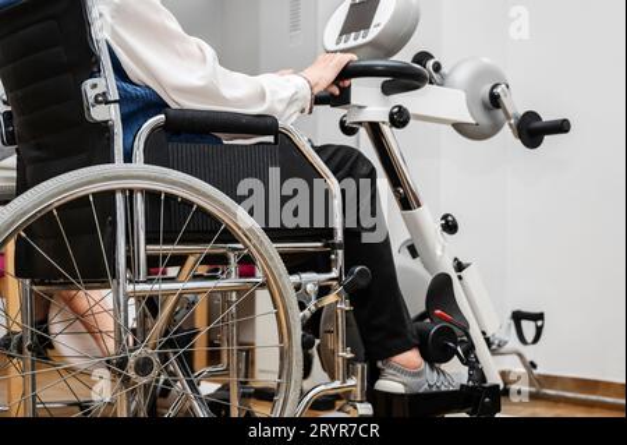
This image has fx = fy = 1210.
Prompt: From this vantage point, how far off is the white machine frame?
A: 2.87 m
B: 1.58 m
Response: A

